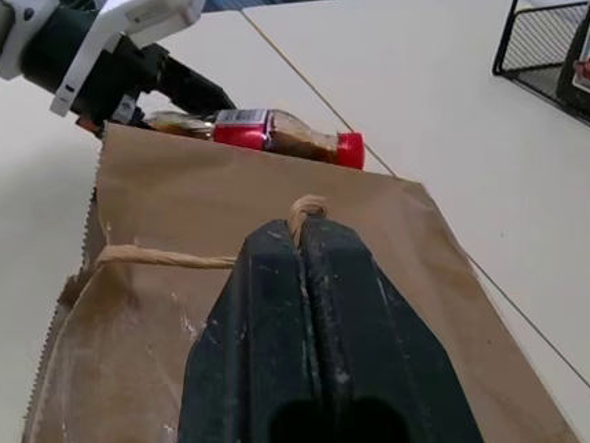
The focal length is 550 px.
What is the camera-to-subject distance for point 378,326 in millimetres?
66

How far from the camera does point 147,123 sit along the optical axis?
0.298m

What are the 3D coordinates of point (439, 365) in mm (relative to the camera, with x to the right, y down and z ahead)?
(17, 17, 66)

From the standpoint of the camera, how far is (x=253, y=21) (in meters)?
0.662

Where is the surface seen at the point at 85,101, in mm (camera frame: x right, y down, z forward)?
(-114, -66, 282)

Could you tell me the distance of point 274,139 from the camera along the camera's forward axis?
0.910 feet

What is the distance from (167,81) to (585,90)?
1.193ft

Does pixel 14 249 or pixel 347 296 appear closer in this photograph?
pixel 347 296

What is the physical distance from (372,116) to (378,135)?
0.112 ft

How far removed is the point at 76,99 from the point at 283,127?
114mm

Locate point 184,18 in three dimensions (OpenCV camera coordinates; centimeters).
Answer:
(-5.5, -10.2, 26.3)

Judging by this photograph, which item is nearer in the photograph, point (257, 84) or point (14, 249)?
point (14, 249)

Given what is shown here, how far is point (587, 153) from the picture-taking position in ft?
1.488

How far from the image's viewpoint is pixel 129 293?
109 mm

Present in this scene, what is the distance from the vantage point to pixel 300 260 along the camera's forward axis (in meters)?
0.079

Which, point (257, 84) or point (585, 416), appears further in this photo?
point (257, 84)

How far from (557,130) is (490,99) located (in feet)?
0.220

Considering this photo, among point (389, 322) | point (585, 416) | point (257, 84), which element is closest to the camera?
point (389, 322)

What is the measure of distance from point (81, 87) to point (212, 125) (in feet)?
0.240

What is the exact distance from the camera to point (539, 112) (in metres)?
0.507

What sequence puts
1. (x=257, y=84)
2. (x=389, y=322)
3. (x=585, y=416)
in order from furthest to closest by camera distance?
(x=257, y=84)
(x=585, y=416)
(x=389, y=322)

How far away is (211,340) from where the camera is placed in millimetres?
68

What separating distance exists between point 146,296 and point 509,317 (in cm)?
25.1
